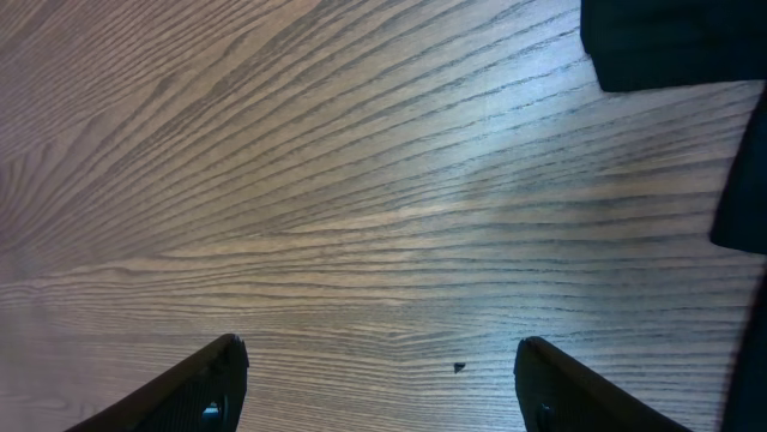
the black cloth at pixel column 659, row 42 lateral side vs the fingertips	Right
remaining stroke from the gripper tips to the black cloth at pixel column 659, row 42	8.4 cm
